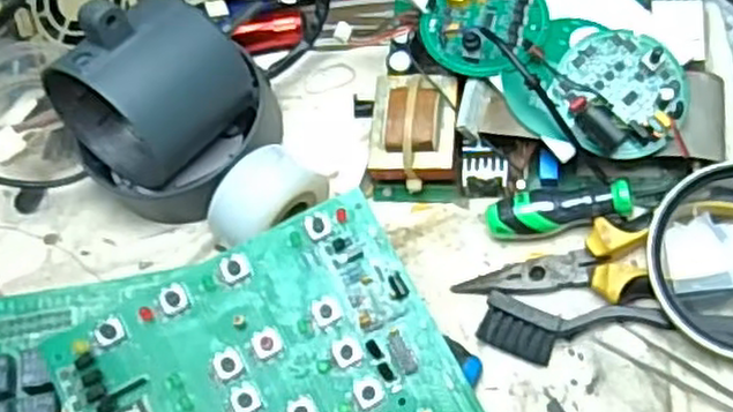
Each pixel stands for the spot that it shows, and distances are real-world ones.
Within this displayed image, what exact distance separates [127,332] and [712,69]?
13.12 inches

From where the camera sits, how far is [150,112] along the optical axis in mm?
433

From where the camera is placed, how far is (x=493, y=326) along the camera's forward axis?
0.424m

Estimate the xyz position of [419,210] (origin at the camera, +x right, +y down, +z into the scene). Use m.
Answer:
(0.031, 0.002, 0.471)

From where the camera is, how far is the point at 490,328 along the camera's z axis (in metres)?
0.424

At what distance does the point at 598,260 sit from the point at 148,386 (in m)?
0.223

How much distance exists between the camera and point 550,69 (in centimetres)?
42.9

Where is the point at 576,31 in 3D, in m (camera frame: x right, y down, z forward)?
(0.117, -0.097, 0.440)

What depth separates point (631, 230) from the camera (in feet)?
1.395

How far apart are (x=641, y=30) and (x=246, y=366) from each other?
0.896 ft

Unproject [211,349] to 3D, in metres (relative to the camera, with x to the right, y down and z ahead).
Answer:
(-0.069, 0.065, 0.406)

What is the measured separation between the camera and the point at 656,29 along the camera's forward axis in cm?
44.2

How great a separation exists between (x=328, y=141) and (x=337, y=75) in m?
0.046

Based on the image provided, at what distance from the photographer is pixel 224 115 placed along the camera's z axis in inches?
18.49

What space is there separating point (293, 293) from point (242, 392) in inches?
1.95

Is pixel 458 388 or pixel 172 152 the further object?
pixel 172 152

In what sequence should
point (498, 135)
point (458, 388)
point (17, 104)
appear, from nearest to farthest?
1. point (458, 388)
2. point (498, 135)
3. point (17, 104)

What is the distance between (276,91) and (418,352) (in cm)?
19.9

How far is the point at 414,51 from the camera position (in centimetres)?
48.2

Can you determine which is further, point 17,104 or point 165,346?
point 17,104

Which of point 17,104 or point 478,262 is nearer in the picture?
point 478,262

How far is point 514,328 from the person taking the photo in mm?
420

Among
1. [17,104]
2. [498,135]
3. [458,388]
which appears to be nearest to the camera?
[458,388]
